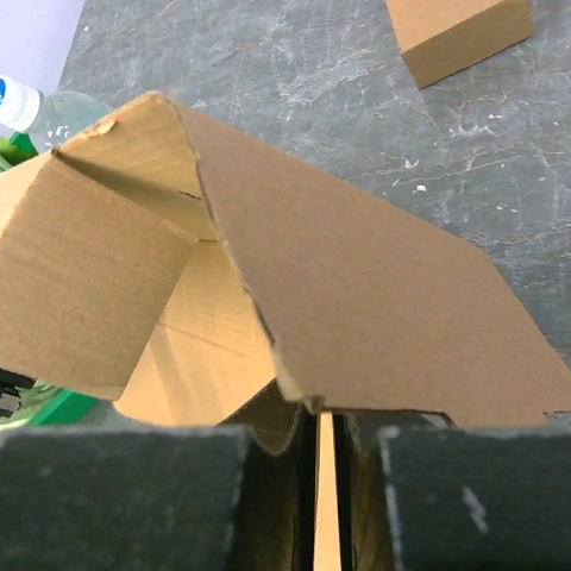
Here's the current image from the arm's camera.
- If the camera turned toward the green tray at (69, 405) and badly overshot, from which edge of the view would the green tray at (69, 405) leave, left or right?
Options: right | left
- right
- Suppose the image is mirrored across its vertical midline. Is the box at (445, 36) then right or left of centre?
Options: right | left
- left
